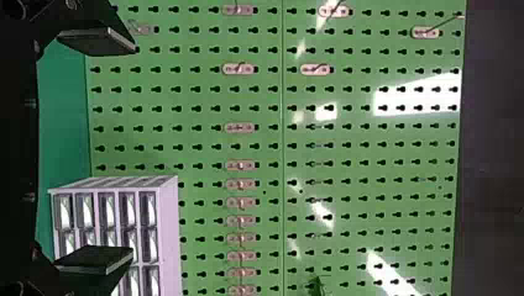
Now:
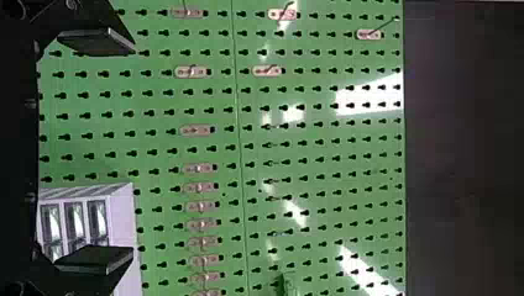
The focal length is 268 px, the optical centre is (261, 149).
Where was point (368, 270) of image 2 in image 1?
[409, 281]
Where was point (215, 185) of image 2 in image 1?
[256, 183]
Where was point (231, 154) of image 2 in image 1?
[274, 153]
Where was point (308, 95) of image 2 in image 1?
[356, 95]
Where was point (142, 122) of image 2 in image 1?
[189, 117]
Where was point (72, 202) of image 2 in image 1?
[125, 192]
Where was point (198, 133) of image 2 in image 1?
[242, 130]
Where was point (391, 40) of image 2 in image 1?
[450, 38]
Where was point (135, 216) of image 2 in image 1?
[178, 208]
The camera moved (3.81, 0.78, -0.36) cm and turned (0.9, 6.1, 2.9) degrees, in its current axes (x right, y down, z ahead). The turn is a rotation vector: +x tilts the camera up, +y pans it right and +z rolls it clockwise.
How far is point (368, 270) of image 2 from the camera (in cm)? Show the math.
Same point in image 1: (409, 281)
Lens distortion: small
Without the rotation = (409, 281) rotated by (-0.9, -6.1, -2.9) degrees = (381, 273)
Disparity in x = 381 − 368 = 13 px
Pixels from centre = 381 − 261 = 120 px
Depth = (focal length × move right − pixels from centre × move ahead) / disparity = (268 × 3.81 − 120 × (-0.36)) / 13 = (1021.08 − (-43.2)) / 13 = 1064.28 / 13 = 81.9 cm
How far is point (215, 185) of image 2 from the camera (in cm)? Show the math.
Same point in image 1: (256, 183)
Lens distortion: small
Without the rotation = (256, 183) rotated by (-0.9, -6.1, -2.9) degrees = (229, 188)
Disparity in x = 229 − 215 = 14 px
Pixels from centre = 229 − 261 = -32 px
Depth = (focal length × move right − pixels from centre × move ahead) / disparity = (268 × 3.81 − (-32) × (-0.36)) / 14 = (1021.08 − 11.52) / 14 = 1009.56 / 14 = 72.1 cm
